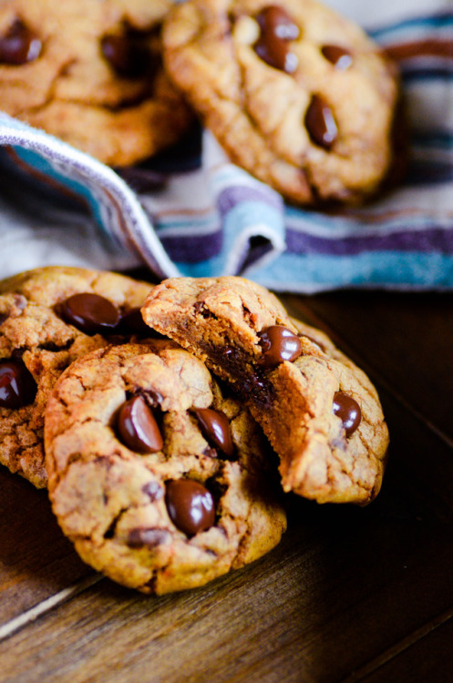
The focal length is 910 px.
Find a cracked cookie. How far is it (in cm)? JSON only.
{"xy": [158, 469], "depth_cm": 25.1}
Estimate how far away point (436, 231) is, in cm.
36.2
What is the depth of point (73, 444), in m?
0.25
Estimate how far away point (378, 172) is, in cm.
36.6
